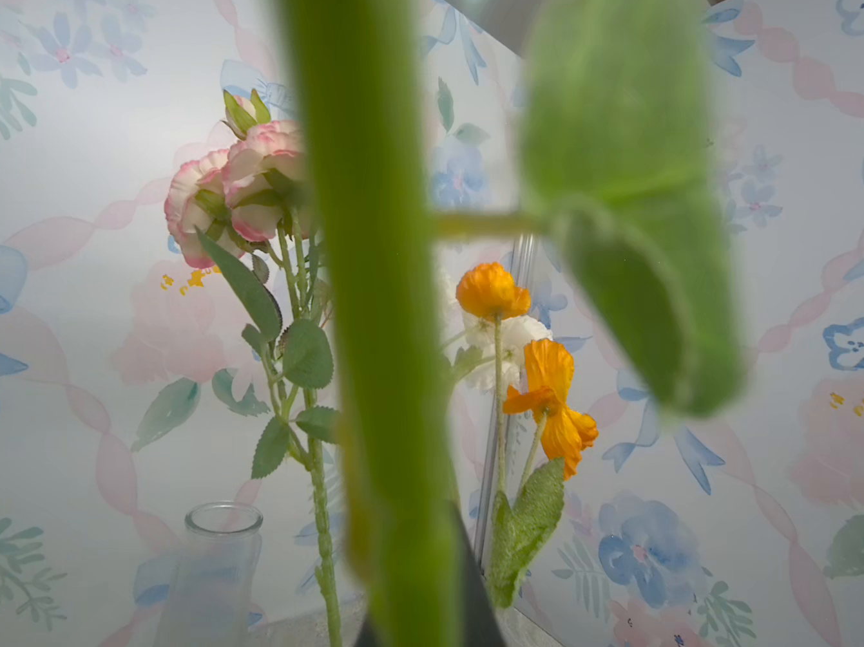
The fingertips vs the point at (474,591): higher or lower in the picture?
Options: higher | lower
higher
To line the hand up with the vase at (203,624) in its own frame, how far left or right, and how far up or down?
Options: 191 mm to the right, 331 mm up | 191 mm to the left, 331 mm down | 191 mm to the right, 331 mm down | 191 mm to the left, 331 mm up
191 mm to the left, 331 mm down
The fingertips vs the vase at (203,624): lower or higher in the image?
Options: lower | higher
higher
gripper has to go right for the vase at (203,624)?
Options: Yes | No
No
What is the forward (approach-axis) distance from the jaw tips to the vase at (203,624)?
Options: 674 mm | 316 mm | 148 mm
148 mm
